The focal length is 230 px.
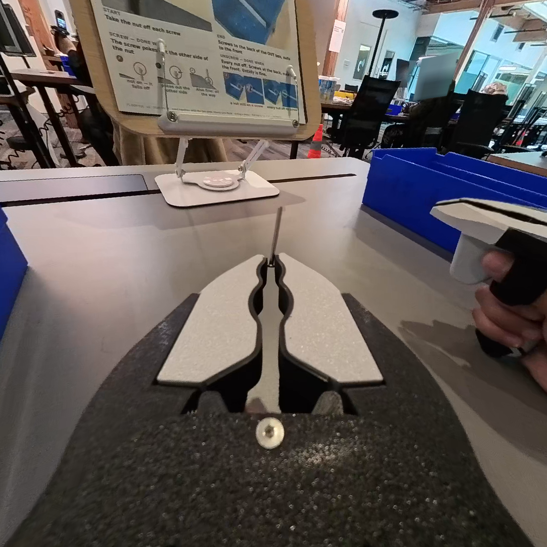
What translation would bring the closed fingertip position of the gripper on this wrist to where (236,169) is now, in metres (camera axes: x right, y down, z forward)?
(-0.093, -0.255, 0.442)

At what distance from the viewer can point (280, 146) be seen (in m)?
4.109

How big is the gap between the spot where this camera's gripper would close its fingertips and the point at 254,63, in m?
0.371

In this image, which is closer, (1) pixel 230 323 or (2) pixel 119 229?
(1) pixel 230 323

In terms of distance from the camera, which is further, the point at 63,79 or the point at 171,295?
the point at 63,79

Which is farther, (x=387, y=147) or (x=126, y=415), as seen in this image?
(x=387, y=147)

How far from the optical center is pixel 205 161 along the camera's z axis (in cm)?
163.6

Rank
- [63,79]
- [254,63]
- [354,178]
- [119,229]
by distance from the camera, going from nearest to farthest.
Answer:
[119,229] < [254,63] < [354,178] < [63,79]

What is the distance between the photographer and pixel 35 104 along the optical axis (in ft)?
9.386

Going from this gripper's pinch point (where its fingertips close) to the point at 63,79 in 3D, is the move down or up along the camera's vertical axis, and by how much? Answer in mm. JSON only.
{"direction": "up", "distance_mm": 1228}

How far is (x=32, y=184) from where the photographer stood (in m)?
0.400

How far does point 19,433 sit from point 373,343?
0.215 metres

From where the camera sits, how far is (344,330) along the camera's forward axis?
78 mm

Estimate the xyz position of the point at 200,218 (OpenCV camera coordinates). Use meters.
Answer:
(-0.118, -0.089, 0.372)

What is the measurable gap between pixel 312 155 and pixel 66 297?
188.2cm

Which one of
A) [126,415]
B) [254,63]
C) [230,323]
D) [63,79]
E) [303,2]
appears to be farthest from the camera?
[63,79]

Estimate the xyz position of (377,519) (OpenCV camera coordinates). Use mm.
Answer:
(17, 41, 38)

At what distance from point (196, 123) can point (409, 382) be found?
1.191ft

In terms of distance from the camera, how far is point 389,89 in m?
2.398

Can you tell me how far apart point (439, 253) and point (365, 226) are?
0.120m

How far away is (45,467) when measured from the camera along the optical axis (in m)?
0.131

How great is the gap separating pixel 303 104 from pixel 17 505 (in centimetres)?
52.9

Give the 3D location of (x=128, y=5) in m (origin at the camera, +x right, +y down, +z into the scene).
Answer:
(-0.171, -0.316, 0.270)

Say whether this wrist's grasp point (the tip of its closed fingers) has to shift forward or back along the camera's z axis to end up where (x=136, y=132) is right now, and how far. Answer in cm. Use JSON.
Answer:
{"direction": "forward", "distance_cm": 15.0}

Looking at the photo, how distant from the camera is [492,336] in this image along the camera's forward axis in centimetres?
20.5

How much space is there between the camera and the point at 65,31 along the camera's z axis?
10.036 ft

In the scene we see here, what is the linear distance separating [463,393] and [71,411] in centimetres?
29.5
